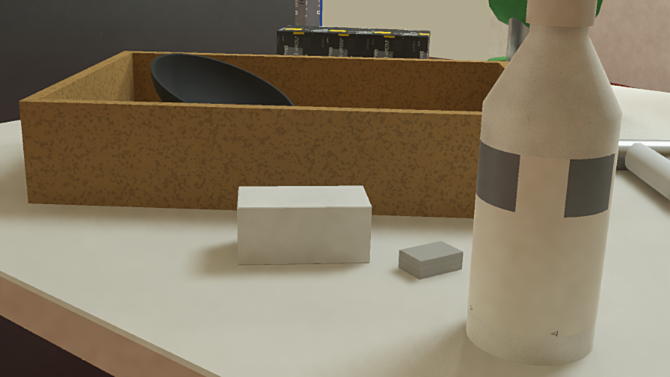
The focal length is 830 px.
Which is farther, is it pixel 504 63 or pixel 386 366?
pixel 504 63

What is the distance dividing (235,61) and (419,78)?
0.18 metres

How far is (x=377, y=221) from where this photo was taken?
57.9 centimetres

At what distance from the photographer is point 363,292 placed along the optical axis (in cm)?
46.5

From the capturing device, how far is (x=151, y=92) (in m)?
0.83

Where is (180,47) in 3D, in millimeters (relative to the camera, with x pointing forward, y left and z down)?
(1291, 240, -219)

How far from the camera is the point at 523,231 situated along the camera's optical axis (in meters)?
0.37

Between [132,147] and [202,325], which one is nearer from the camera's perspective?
[202,325]

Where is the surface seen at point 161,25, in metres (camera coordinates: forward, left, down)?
(1.253, 0.262, -0.246)

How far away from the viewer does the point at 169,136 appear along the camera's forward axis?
581mm

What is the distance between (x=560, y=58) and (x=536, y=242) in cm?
8.2

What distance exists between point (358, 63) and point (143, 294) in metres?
0.42

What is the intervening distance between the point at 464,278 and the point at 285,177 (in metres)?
0.16

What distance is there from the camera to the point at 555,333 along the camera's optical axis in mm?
384

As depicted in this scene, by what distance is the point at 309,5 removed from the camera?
255.1cm

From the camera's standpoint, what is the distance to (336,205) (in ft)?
1.62

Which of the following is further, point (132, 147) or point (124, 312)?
point (132, 147)
